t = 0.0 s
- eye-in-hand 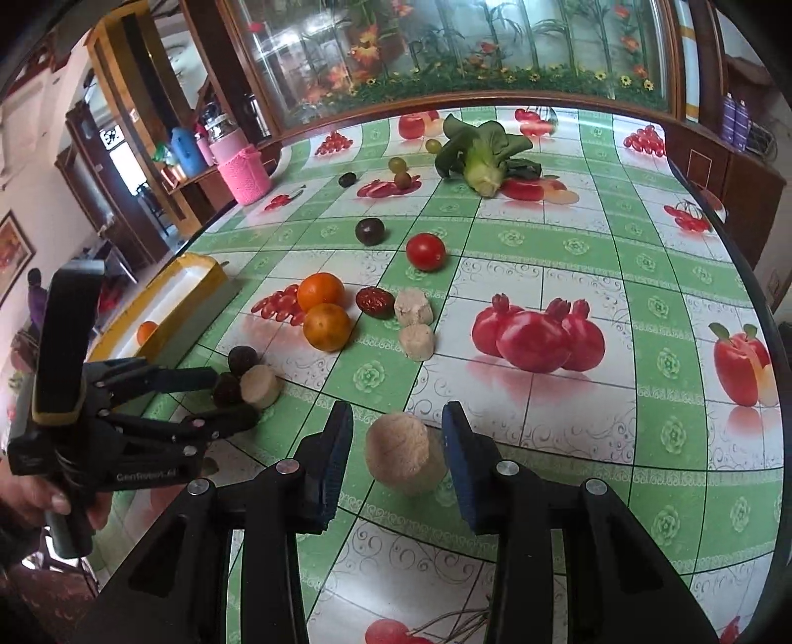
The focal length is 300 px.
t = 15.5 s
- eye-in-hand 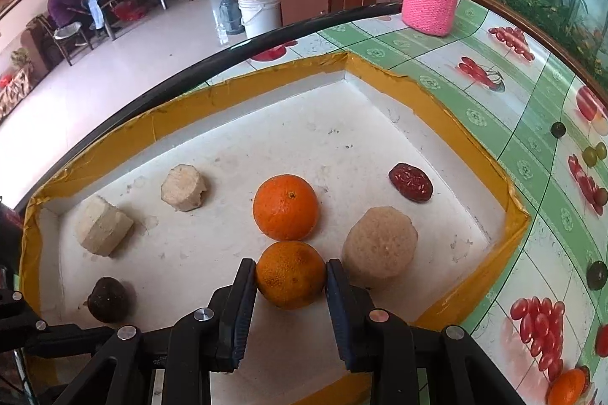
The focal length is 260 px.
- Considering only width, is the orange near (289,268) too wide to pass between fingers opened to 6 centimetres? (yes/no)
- No
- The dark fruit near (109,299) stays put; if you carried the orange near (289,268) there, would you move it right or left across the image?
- Left
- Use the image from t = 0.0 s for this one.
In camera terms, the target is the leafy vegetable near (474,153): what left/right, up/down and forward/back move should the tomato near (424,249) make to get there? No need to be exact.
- Right by 6 centimetres, up by 13 centimetres, forward by 6 centimetres
